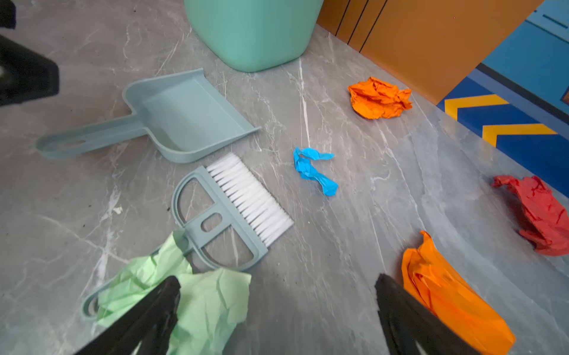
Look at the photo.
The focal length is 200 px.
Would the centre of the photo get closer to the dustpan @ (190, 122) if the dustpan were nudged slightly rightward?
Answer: yes
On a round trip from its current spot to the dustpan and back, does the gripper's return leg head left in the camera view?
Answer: no
